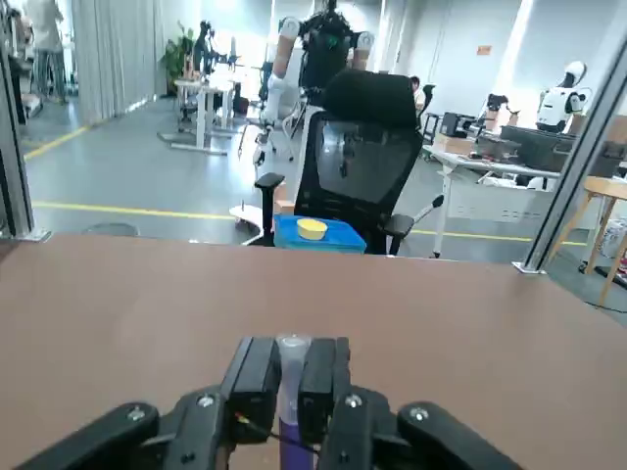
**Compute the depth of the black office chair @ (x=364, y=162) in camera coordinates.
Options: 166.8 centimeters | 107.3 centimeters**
166.8 centimeters

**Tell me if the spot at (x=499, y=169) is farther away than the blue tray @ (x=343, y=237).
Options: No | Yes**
Yes

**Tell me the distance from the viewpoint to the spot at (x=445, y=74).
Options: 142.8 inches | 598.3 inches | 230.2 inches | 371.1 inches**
230.2 inches

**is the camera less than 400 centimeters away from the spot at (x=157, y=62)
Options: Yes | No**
No

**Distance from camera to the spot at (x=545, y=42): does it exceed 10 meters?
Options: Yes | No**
No

